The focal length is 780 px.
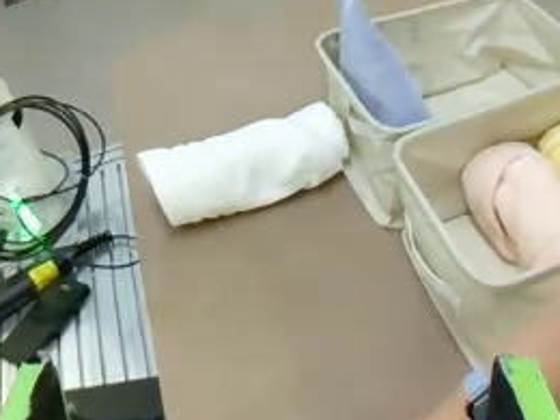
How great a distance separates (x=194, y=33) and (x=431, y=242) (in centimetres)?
69.9

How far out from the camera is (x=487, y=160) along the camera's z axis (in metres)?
0.79

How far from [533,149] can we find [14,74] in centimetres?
274.7

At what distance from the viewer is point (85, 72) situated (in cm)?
298.1

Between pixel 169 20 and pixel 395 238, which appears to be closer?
pixel 395 238

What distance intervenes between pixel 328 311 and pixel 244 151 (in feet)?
0.70

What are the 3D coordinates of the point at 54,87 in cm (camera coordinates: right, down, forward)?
(-88.0, -47.1, 294.0)

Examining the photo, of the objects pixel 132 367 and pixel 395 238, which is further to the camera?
pixel 132 367

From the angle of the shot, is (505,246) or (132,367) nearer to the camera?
(505,246)

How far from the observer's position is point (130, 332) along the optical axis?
1005 millimetres

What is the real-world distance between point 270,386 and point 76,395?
31.5 cm

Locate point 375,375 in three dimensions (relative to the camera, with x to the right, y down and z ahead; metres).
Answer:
(0.090, 0.157, 0.724)

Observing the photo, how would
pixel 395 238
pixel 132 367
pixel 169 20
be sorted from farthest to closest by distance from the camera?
pixel 169 20 > pixel 132 367 > pixel 395 238

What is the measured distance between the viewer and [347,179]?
92.6 cm

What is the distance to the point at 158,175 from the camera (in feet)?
2.86

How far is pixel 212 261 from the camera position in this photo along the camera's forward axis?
0.88 meters

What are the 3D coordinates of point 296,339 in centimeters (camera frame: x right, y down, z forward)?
(1.6, 12.9, 77.4)

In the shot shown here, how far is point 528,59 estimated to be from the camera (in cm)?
96.1

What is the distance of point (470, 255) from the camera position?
2.616 ft

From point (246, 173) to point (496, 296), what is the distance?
36.4 cm

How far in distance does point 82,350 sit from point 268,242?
0.32 meters

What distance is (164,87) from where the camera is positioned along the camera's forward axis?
3.792ft

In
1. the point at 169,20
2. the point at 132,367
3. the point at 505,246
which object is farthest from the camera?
the point at 169,20
